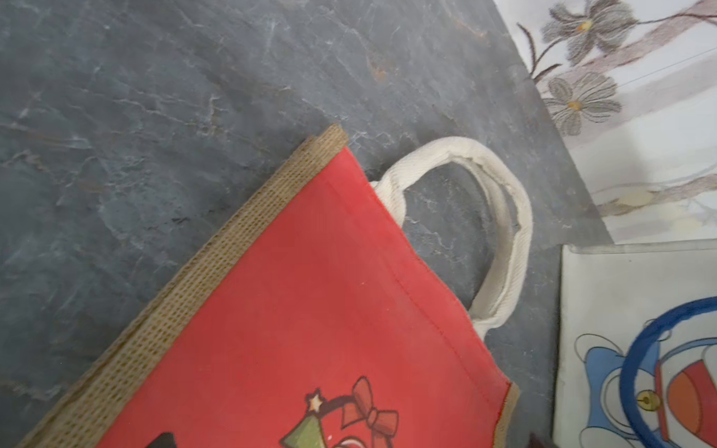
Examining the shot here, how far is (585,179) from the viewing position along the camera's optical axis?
23.99 inches

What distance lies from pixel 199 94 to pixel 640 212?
73.8 cm

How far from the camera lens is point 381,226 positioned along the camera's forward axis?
22.1 centimetres

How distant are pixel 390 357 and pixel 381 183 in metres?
0.100

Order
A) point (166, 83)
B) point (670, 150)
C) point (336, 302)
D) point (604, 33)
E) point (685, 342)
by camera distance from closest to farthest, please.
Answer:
1. point (166, 83)
2. point (336, 302)
3. point (685, 342)
4. point (604, 33)
5. point (670, 150)

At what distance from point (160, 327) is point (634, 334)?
418mm

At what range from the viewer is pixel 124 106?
0.474 ft

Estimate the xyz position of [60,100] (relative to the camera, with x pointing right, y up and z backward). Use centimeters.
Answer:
(-11.4, 4.4, -13.0)

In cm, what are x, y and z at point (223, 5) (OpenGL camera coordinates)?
(-7.1, 10.8, -17.8)

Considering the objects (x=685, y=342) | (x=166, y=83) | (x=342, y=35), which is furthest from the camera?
(x=685, y=342)

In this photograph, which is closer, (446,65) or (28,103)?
(28,103)

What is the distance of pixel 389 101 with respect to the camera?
264mm

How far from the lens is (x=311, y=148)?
191 millimetres

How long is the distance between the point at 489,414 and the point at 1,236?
31.4 cm

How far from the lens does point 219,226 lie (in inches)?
6.58

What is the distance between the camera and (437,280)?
248 millimetres

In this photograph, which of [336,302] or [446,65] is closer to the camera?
[336,302]

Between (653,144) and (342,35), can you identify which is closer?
(342,35)

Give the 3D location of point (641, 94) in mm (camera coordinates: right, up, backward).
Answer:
(395, 170, -486)

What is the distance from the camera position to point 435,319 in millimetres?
250

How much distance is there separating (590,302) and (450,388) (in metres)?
0.245

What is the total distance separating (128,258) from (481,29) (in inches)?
15.78

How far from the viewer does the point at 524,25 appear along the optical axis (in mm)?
467
